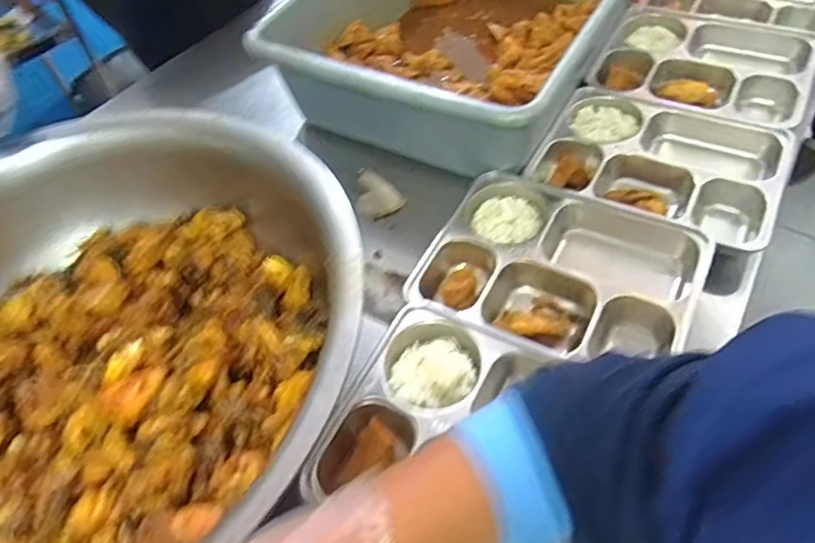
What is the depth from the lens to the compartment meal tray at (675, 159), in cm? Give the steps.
Edges: (551, 130), (782, 197)
Physical size parallel to the image plane ≈ 32.7 cm
Size in the image = √((782 − 551)² + (197 − 130)²) = 241 px
Focal length ≈ 580 px
Distance = focal length × physical size ÷ size in the image = 580 × 32.7 ÷ 241 = 78.7 cm
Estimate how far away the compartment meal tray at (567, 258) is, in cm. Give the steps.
Edges: (433, 238), (693, 319)
Physical size parallel to the image plane ≈ 31.5 cm
Size in the image = √((693 − 433)² + (319 − 238)²) = 272 px
Distance = focal length × physical size ÷ size in the image = 580 × 31.5 ÷ 272 = 67.2 cm
